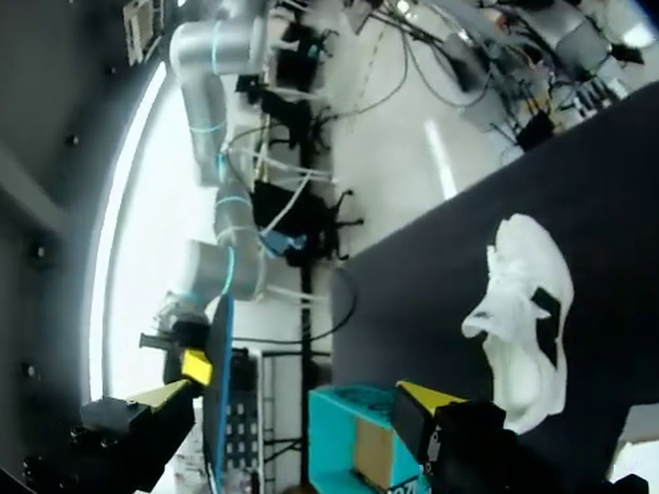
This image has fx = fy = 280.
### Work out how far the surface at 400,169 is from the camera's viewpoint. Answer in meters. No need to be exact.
approx. 2.0 meters

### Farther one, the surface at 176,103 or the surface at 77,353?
the surface at 176,103

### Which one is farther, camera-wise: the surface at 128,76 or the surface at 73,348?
the surface at 128,76

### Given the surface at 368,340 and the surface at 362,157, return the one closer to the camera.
the surface at 368,340

